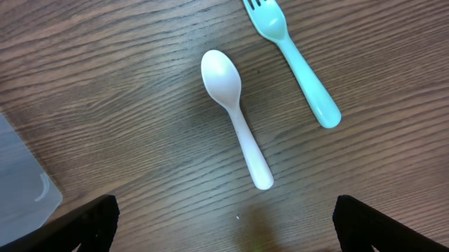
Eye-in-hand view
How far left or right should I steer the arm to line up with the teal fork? 0.035m to the right
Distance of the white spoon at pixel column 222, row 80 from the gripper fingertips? 0.131m
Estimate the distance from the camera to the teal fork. 0.190m
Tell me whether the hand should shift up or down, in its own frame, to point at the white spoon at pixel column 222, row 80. up
